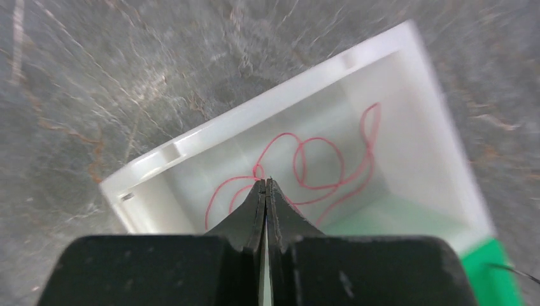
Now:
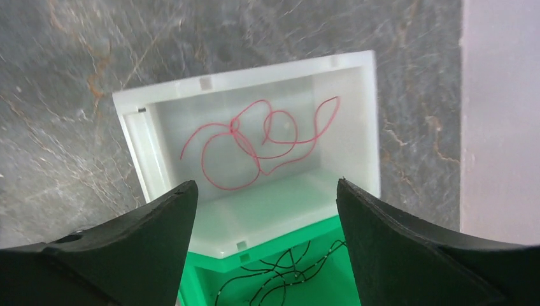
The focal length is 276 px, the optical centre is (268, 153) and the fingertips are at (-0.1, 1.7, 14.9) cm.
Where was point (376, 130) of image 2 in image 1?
[450, 127]
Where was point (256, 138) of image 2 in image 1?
[288, 181]
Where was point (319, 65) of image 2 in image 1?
[329, 72]
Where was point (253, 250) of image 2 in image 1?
out of view
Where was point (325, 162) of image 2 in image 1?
[392, 185]
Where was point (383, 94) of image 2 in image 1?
[456, 70]
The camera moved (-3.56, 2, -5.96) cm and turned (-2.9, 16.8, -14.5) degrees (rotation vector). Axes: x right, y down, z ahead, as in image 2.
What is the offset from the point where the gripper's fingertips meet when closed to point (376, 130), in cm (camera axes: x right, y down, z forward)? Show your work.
In image 1: (450, 127)
Lens distortion: small
With the camera's turn undone = (450, 127) rotated by (2.9, -16.8, 14.5) degrees = (353, 148)
Disparity in x = 353 − 376 = -23 px
Pixels from centre = 353 − 268 = 85 px
Depth = (focal length × move right − pixels from centre × move ahead) / disparity = (276 × (-3.56) − 85 × (-5.96)) / (-23) = (-982.56 − (-506.6)) / (-23) = -475.96 / (-23) = 20.7 cm
Right of the camera = (x − centre x) × depth / focal length = (376 − 268) × 20.7 / 276 = 8.1 cm
Down from the camera = (y − centre y) × depth / focal length = (130 − 153) × 20.7 / 276 = -1.7 cm
Offset = (right, down, depth) − fingertips = (8.1, -1.7, 20.7) − (-0.1, 1.7, 14.9) = (8.2, -3.4, 5.8) cm
Between the fingers? no
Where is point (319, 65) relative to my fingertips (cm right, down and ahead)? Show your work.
In image 1: (329, 72)
Lens distortion: small
With the camera's turn undone = (329, 72) rotated by (2.9, -16.8, 14.5) degrees = (268, 67)
Disparity in x = 268 − 319 = -51 px
Pixels from centre = 268 − 268 = 0 px
Depth = (focal length × move right − pixels from centre × move ahead) / disparity = (276 × (-3.56) − 0 × (-5.96)) / (-51) = (-982.56 − 0) / (-51) = -982.56 / (-51) = 19.3 cm
Right of the camera = (x − centre x) × depth / focal length = (319 − 268) × 19.3 / 276 = 3.6 cm
Down from the camera = (y − centre y) × depth / focal length = (65 − 153) × 19.3 / 276 = -6.2 cm
Offset = (right, down, depth) − fingertips = (3.6, -6.2, 19.3) − (-0.1, 1.7, 14.9) = (3.7, -7.9, 4.4) cm
Between the fingers? no
